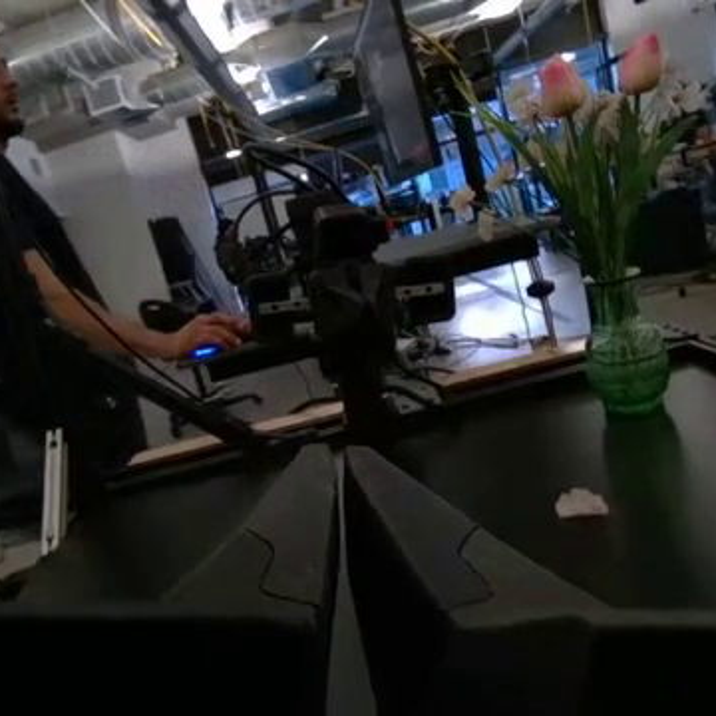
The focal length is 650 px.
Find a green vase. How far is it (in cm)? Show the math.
Position in the image: (625, 360)
Endpoints: (626, 277), (629, 414)
Size in pixels = √((629 − 626)² + (414 − 277)²) = 137 px
Actual size ≈ 13.0 cm
Distance from the camera = focal length × actual size / size in pixels = 650 × 13.0 / 137 = 61.7 cm
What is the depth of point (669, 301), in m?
3.895
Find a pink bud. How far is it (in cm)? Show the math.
Position in the image: (563, 90)
Endpoints: (562, 58), (565, 115)
Size in pixels = √((565 − 562)² + (115 − 58)²) = 57 px
Actual size ≈ 4.6 cm
Distance from the camera = focal length × actual size / size in pixels = 650 × 4.6 / 57 = 52.5 cm
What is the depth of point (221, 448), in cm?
82.7
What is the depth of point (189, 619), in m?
0.035
